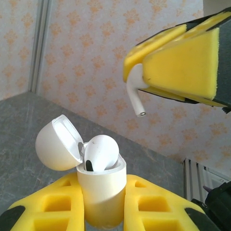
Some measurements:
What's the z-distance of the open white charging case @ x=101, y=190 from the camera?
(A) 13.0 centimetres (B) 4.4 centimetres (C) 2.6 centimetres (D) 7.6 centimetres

D

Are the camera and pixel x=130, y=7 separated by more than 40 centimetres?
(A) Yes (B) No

A

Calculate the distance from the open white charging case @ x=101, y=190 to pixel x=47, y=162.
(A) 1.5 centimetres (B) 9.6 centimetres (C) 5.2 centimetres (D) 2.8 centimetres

D

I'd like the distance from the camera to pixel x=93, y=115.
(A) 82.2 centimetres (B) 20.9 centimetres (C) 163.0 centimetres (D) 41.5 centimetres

A

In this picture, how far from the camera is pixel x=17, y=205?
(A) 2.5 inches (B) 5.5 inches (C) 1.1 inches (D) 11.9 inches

A

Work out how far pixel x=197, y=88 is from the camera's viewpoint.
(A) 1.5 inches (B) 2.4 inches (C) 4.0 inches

C

